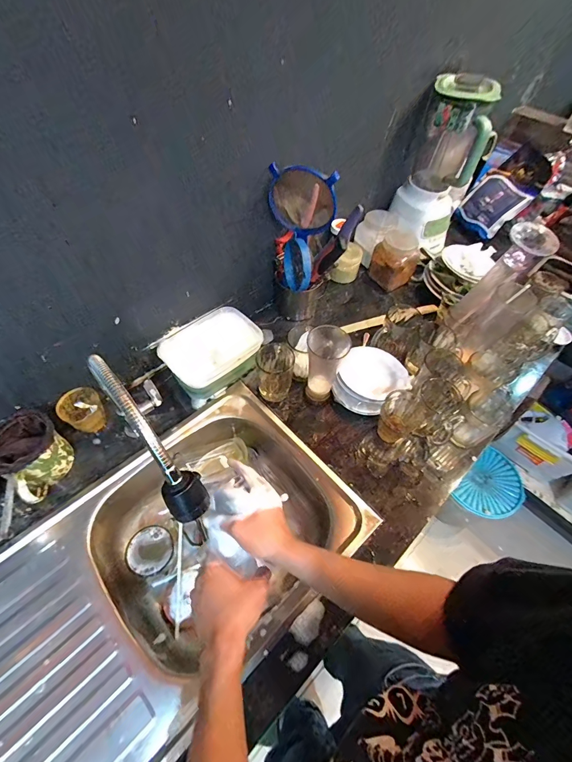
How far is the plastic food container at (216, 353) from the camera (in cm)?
74.4
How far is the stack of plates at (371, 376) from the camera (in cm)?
74.1
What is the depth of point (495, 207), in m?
1.043
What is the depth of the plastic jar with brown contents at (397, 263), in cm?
93.1
